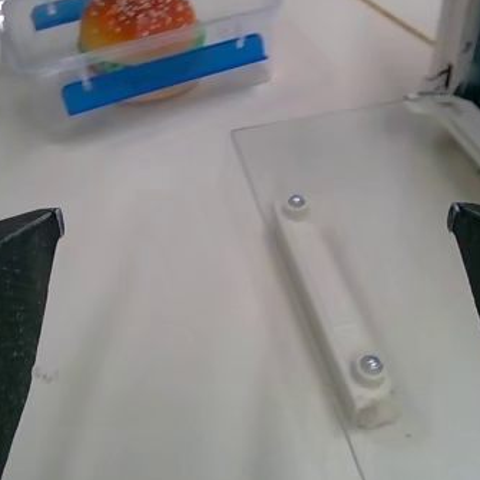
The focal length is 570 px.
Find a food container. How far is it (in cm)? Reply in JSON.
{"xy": [72, 80], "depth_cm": 36.7}
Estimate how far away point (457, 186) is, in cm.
33.9
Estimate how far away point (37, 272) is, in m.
0.09
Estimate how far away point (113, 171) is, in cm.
37.4
